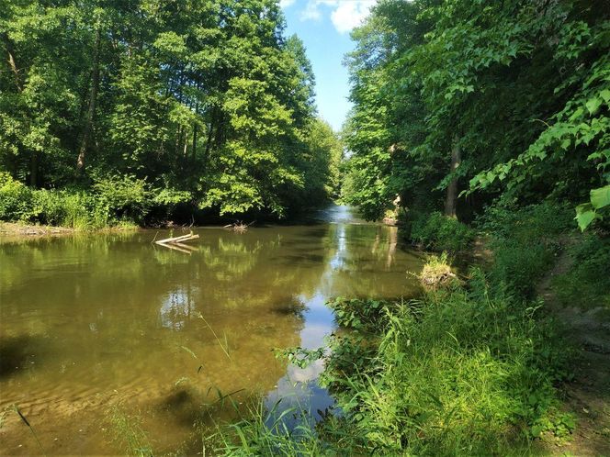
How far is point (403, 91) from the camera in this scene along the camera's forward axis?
238 inches

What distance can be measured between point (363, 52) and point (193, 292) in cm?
2751

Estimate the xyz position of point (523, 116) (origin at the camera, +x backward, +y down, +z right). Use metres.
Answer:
(-4.64, -1.29, 2.50)

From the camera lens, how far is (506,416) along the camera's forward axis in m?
3.17

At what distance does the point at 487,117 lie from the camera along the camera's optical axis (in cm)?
483

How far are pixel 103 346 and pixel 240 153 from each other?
1748 cm

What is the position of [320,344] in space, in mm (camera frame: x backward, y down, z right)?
(-6867, 1971, 257)

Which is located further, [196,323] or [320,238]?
[320,238]

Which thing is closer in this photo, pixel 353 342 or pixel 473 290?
pixel 353 342

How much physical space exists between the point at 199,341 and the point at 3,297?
5051 millimetres

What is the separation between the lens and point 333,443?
3432 mm

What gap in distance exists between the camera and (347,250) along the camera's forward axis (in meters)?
17.4

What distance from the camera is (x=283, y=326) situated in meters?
7.72

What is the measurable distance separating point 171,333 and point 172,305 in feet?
5.70

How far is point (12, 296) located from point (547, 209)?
1231 cm

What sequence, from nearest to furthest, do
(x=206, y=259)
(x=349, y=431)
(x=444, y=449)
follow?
(x=444, y=449)
(x=349, y=431)
(x=206, y=259)

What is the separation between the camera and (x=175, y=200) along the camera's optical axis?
71.1 feet

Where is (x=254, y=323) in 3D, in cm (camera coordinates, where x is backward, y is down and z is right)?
(-782, 184, -97)

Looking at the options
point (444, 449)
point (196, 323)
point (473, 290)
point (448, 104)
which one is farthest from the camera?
point (196, 323)

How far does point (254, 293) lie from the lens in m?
10.0

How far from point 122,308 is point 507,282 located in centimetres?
754

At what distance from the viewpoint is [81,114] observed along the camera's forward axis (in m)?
21.2

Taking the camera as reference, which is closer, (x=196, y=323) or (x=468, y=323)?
(x=468, y=323)
